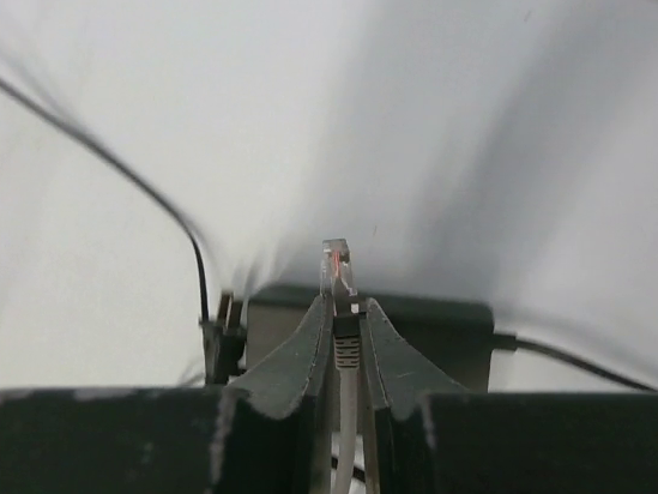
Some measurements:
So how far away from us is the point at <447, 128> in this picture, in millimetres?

203 mm

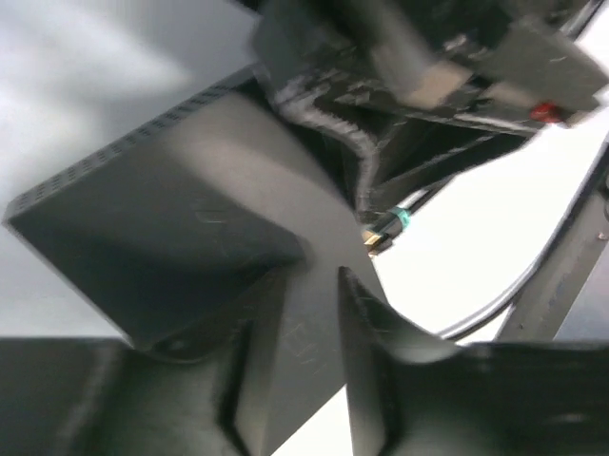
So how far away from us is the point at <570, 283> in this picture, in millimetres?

382 mm

